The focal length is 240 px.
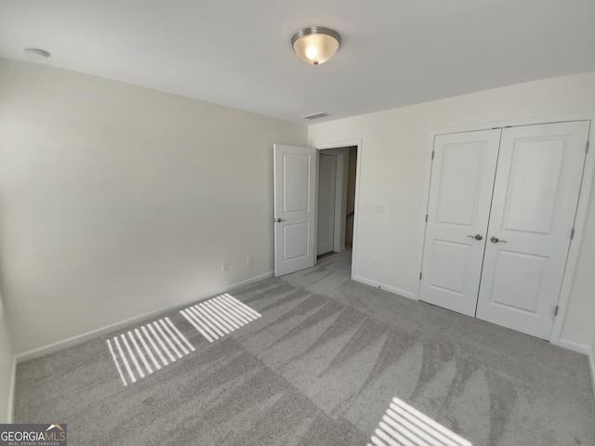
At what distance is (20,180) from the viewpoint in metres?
1.86

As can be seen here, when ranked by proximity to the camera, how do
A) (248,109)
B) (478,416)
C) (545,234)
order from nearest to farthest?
(478,416) → (545,234) → (248,109)

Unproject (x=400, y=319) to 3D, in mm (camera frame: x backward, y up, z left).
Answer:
(-2650, -1054, -1125)

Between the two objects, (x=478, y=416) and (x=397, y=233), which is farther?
(x=397, y=233)

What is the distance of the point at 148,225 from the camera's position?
2.50m

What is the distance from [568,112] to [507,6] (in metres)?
1.47

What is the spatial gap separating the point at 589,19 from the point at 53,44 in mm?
3242

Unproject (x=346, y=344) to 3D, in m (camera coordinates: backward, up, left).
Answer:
(-2.23, -1.12, -0.45)

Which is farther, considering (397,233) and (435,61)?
(397,233)

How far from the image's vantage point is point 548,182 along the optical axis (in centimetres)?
216

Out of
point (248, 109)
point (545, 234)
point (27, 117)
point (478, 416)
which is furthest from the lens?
point (248, 109)

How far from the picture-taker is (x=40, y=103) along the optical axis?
188 centimetres

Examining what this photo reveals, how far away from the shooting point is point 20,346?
1972mm

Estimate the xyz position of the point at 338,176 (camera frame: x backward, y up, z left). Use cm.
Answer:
(-511, 99, -87)

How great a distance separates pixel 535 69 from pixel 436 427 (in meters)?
2.71

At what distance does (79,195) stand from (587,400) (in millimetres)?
4182

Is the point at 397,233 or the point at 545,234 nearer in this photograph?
the point at 545,234

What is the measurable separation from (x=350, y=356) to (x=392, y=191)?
6.67 feet

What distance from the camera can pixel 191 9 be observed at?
4.20ft

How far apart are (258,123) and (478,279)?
3.24m

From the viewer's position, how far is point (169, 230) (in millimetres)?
2652

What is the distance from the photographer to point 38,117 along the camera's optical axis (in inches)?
73.9

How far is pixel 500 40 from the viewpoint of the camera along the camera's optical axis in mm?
1524
